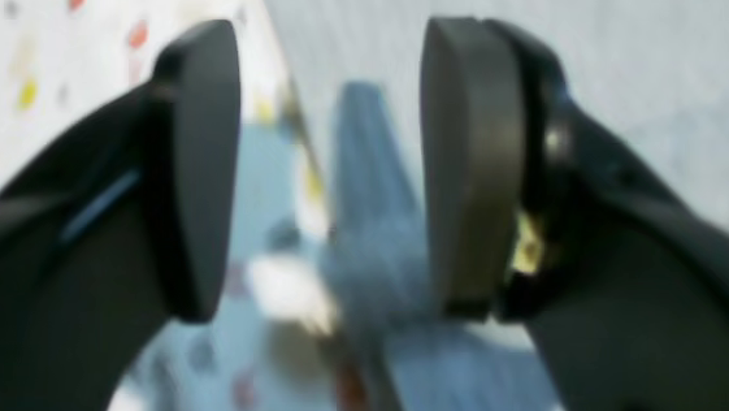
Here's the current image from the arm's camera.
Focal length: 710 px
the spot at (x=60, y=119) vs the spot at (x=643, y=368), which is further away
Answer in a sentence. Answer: I'd go with the spot at (x=60, y=119).
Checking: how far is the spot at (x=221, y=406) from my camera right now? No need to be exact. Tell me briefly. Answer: Roughly 0.21 meters.
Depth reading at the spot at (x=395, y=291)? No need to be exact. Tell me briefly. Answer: About 0.20 meters.
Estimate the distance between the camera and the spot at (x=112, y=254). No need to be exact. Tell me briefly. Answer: Maybe 0.09 meters.
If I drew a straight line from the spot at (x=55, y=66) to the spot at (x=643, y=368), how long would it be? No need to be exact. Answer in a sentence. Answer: I get 0.21 meters.
